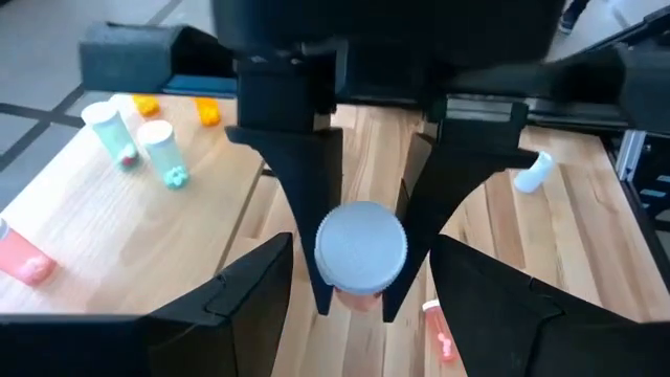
[request] Does the left side of the frame lie nearer to the pink bottle @ 26,263 than the right side does?
[reply] yes
[request] From the camera's angle, does the pink bottle @ 26,263 head right if it's pushed away from the white cap @ 361,239?
[reply] no
[request] Towing the white cap @ 361,239 and the pink bottle @ 26,263 away from the lens together, is the white cap @ 361,239 the trailing one?
[reply] yes
